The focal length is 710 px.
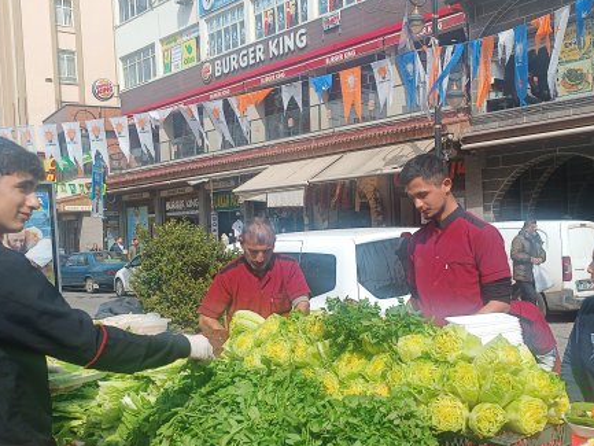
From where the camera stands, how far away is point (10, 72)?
2177 inches

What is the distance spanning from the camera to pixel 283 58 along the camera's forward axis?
26.9 m

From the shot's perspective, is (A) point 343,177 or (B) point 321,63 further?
(B) point 321,63

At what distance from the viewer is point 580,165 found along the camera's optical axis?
62.9ft

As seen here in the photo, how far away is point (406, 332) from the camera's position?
114 inches

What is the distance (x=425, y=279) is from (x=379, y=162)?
15252mm

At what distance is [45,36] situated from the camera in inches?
2076

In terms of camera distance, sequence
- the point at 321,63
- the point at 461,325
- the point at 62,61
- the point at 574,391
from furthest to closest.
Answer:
1. the point at 62,61
2. the point at 321,63
3. the point at 574,391
4. the point at 461,325

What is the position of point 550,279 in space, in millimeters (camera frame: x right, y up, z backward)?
(4972, -1097, -13489)

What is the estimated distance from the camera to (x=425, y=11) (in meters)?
20.8

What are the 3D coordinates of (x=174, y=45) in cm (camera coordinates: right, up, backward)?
(-548, 799, -3329)

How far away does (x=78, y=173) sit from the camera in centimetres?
4349

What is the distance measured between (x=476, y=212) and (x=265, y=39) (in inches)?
496

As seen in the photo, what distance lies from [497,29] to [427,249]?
51.4 ft

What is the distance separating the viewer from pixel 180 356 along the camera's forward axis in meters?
2.83

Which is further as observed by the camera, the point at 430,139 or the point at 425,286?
the point at 430,139

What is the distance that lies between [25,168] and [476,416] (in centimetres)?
183

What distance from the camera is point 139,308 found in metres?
9.23

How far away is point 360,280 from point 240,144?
20971 mm

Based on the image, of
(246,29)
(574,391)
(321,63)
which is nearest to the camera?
(574,391)

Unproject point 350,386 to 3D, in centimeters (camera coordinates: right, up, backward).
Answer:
(22, -66, -283)

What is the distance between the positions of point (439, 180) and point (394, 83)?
17.3 metres

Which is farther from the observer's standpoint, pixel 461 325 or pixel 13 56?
pixel 13 56
